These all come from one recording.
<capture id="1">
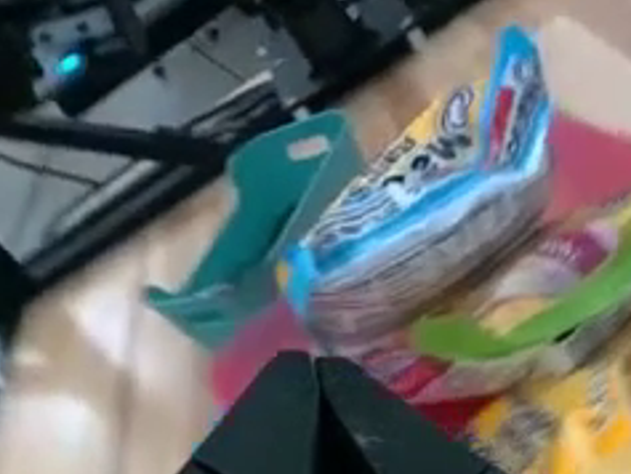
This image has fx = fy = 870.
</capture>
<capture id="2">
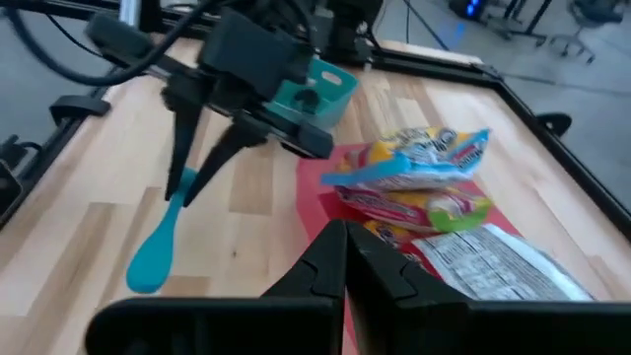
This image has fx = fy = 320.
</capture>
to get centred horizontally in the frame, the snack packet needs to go left.
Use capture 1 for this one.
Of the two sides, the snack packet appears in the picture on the right.
